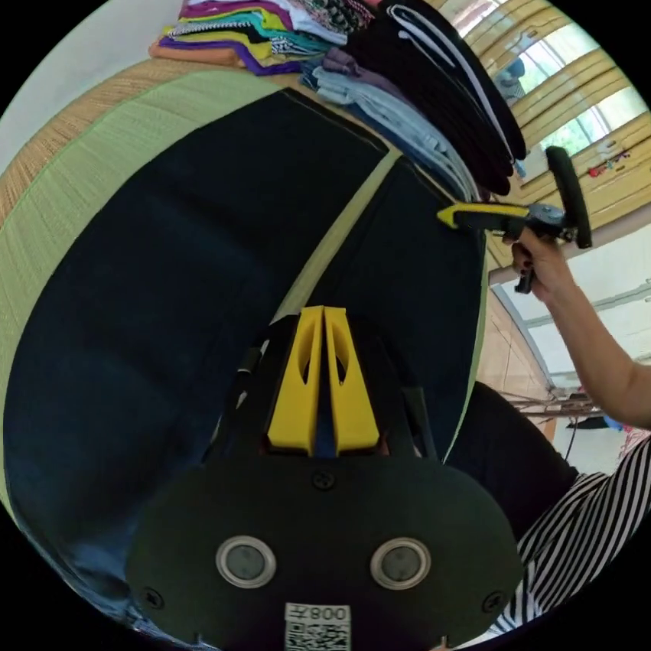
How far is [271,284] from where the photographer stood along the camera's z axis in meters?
0.210

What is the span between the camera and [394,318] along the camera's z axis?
0.228m

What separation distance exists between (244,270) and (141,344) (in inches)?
4.96

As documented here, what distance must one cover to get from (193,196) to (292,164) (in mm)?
138

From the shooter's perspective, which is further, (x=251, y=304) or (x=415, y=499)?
(x=251, y=304)

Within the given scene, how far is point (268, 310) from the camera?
205mm

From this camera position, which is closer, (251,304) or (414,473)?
(414,473)

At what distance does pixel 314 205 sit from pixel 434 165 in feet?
1.113

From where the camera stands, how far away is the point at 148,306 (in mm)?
165

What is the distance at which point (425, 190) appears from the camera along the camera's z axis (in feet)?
1.053

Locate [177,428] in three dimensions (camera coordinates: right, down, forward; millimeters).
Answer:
(-137, 97, 159)

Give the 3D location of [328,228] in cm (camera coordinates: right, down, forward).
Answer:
(0.4, -11.5, 24.0)

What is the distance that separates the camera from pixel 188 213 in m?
0.189

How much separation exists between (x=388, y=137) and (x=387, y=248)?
0.328m

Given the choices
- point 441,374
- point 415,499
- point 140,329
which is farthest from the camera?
point 441,374

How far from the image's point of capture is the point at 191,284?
0.183 meters

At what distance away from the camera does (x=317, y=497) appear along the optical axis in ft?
0.147

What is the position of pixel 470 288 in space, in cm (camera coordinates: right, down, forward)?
(23.5, -5.9, 29.8)

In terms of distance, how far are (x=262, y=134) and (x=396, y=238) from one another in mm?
250

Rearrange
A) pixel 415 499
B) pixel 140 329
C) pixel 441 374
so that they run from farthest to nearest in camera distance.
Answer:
pixel 441 374 → pixel 140 329 → pixel 415 499

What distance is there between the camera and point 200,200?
0.637 ft

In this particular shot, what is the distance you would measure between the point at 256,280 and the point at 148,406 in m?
0.165

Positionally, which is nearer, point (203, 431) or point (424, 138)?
point (203, 431)
